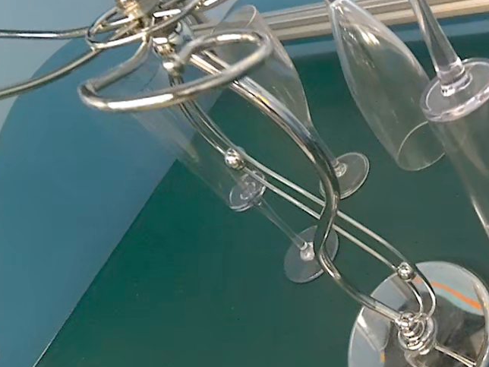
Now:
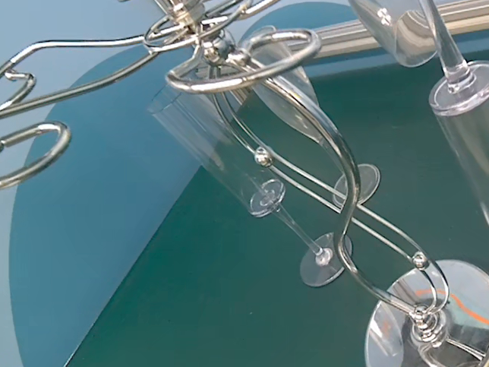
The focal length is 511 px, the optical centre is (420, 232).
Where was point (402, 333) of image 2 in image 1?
[386, 341]
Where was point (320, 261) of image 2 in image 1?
[304, 255]
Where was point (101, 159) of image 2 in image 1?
[78, 140]
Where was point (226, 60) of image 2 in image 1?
[179, 59]
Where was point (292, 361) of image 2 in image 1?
[274, 362]
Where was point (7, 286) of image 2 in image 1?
out of view
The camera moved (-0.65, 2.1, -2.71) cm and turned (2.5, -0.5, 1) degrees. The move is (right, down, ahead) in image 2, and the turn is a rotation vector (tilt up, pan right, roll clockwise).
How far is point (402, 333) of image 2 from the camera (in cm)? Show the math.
Match in image 1: (386, 341)
Lens distortion: small, but non-square pixels can throw off triangulation
Estimated depth ≈ 47.3 cm
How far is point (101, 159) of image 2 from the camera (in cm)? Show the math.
Match in image 1: (78, 140)
Lens distortion: small, but non-square pixels can throw off triangulation
Estimated depth ≈ 80.8 cm
